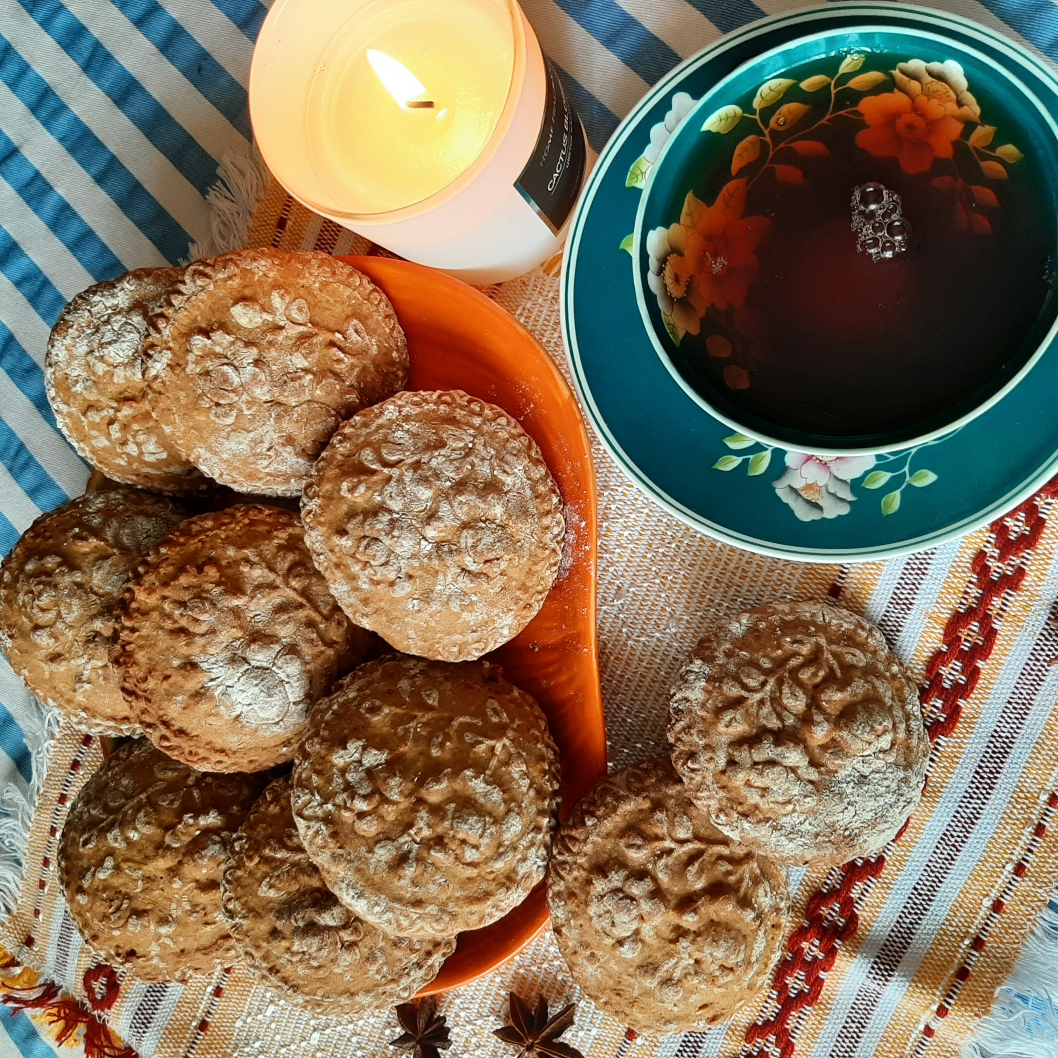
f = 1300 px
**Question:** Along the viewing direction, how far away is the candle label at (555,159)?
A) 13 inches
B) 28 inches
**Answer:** A) 13 inches

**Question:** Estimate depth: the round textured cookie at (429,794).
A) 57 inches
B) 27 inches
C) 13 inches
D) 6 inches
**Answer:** C) 13 inches

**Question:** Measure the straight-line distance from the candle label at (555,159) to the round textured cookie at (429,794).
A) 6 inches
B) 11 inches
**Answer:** A) 6 inches

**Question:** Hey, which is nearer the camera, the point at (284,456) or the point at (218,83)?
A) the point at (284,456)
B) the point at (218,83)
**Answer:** A) the point at (284,456)

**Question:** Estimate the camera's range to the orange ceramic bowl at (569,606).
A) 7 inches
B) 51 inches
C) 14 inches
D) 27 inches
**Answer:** C) 14 inches

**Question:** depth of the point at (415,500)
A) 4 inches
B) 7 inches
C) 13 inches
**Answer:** C) 13 inches

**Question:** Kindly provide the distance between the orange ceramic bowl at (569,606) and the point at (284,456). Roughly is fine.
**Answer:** 3 inches

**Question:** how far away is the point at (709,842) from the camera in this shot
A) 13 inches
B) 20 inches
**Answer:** A) 13 inches

